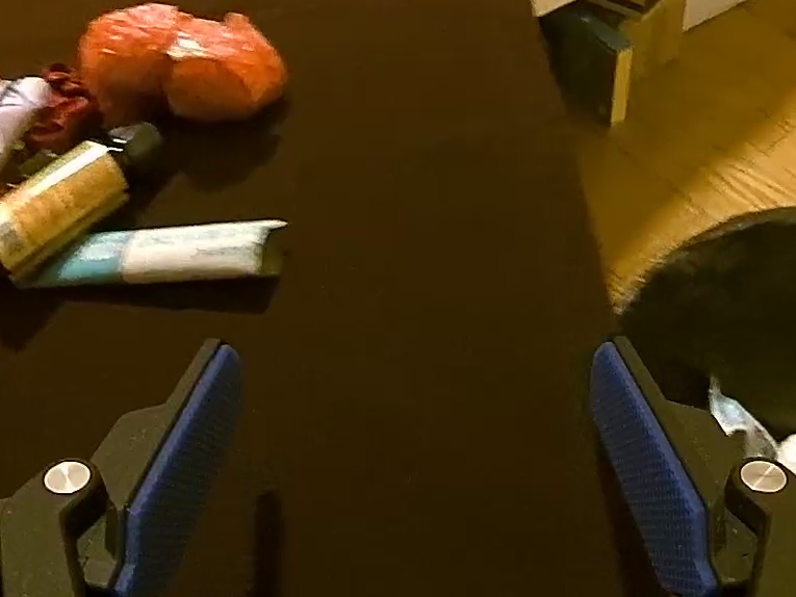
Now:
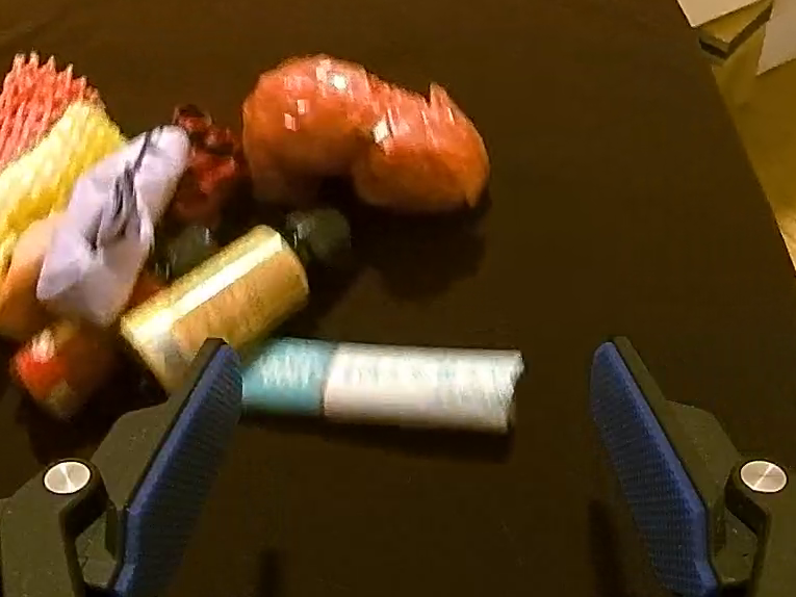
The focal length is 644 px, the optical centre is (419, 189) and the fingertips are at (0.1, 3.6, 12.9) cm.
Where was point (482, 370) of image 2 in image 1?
[241, 230]
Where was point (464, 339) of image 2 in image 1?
[248, 216]
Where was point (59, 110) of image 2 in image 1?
out of view
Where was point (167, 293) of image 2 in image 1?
[9, 195]
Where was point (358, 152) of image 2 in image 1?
[165, 71]
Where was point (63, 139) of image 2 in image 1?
out of view
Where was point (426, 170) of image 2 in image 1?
[215, 77]
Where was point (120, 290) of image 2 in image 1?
out of view
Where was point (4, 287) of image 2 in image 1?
out of view
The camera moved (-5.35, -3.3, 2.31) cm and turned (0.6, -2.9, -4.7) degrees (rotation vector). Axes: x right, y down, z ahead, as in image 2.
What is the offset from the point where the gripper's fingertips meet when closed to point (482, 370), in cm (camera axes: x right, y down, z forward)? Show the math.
Match in image 1: (241, 230)
Lens distortion: small
With the camera's turn undone = (241, 230) rotated by (-0.6, 2.9, 4.7) degrees = (273, 223)
Disparity in x = 273 − 482 = -209 px
Pixels from centre = 273 − 419 = -146 px
Depth = (focal length × move right − pixels from centre × move ahead) / disparity = (644 × (-5.35) − (-146) × 2.31) / (-209) = (-3445.4 − (-337.26)) / (-209) = -3108.14 / (-209) = 14.9 cm
Right of the camera = (x − centre x) × depth / focal length = (482 − 419) × 14.9 / 644 = 1.5 cm
Down from the camera = (y − centre y) × depth / focal length = (370 − 189) × 14.9 / 644 = 4.2 cm
From the fingertips = (right, down, depth) − fingertips = (1.5, 4.2, 14.9) − (0.1, 3.6, 12.9) = (1.4, 0.6, 2.0) cm
Between the fingers? no
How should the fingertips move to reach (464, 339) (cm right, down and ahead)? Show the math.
Match in image 1: (248, 216)
Lens distortion: small
With the camera's turn undone = (248, 216) rotated by (-0.6, 2.9, 4.7) degrees = (280, 210)
Disparity in x = 280 − 464 = -184 px
Pixels from centre = 280 − 419 = -139 px
Depth = (focal length × move right − pixels from centre × move ahead) / disparity = (644 × (-5.35) − (-139) × 2.31) / (-184) = (-3445.4 − (-321.09)) / (-184) = -3124.31 / (-184) = 17.0 cm
Right of the camera = (x − centre x) × depth / focal length = (464 − 419) × 17.0 / 644 = 1.2 cm
Down from the camera = (y − centre y) × depth / focal length = (339 − 189) × 17.0 / 644 = 4.0 cm
From the fingertips = (right, down, depth) − fingertips = (1.2, 4.0, 17.0) − (0.1, 3.6, 12.9) = (1.1, 0.4, 4.1) cm
Between the fingers? no
